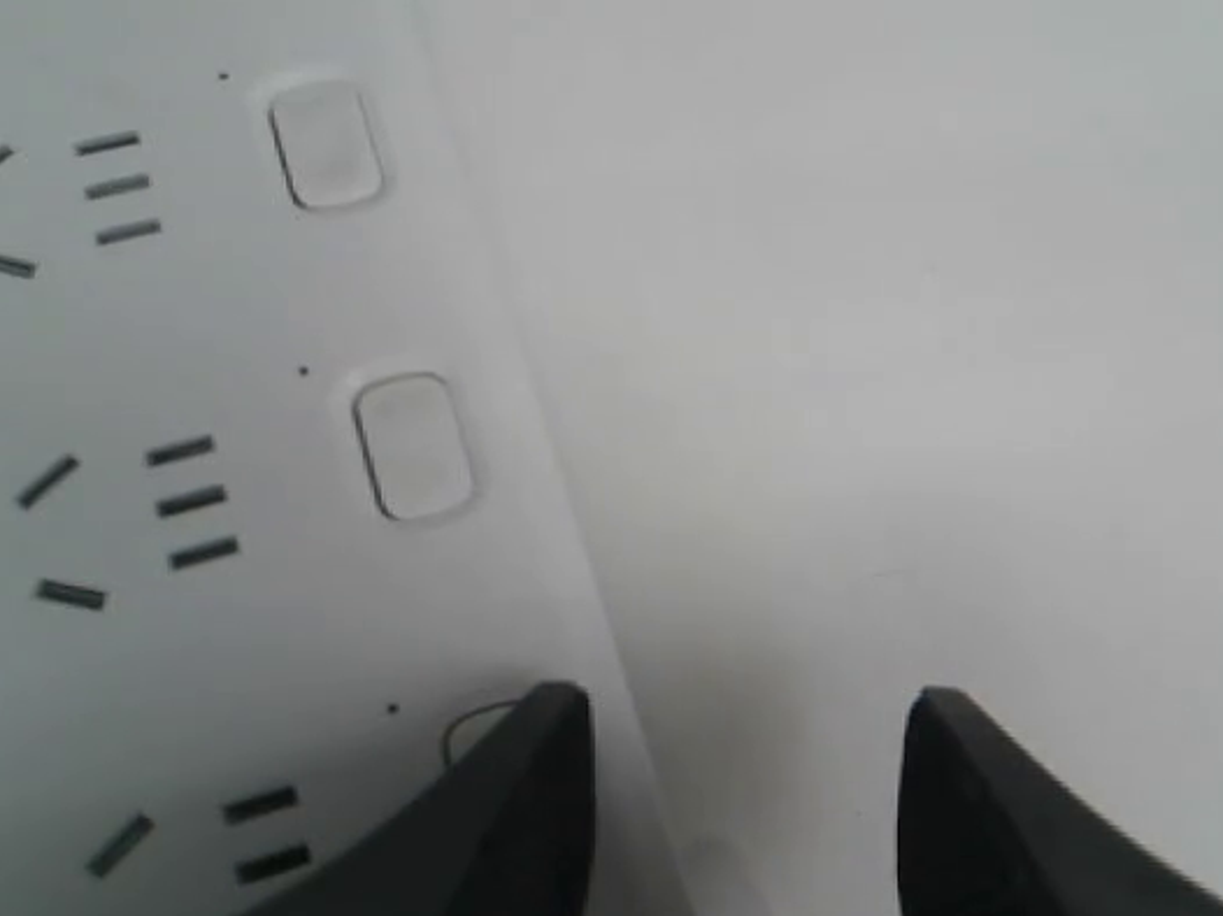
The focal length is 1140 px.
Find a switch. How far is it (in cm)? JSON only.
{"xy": [329, 156], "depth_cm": 14.8}
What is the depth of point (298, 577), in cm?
13.4
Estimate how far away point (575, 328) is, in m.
0.174
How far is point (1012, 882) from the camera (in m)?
0.082
